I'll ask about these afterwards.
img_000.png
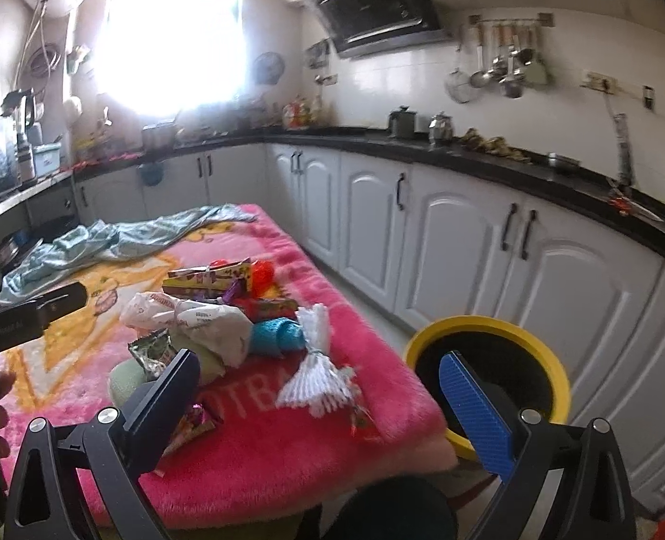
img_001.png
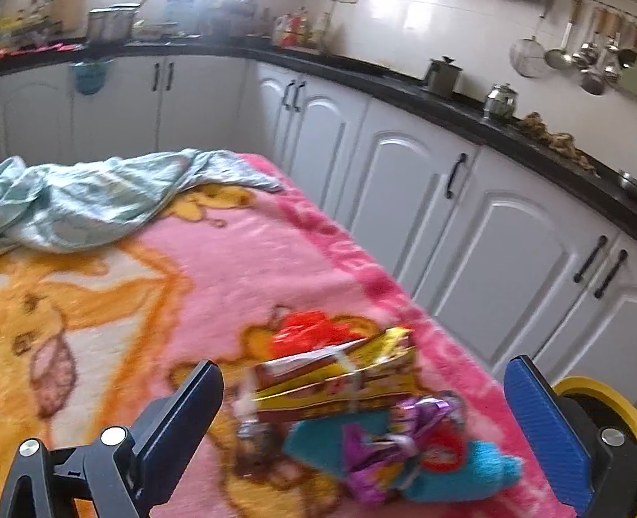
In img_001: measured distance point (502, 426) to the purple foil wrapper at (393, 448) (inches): 6
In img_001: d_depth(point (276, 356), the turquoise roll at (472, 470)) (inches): 3
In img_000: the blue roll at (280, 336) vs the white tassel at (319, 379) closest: white tassel
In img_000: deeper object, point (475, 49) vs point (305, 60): point (305, 60)
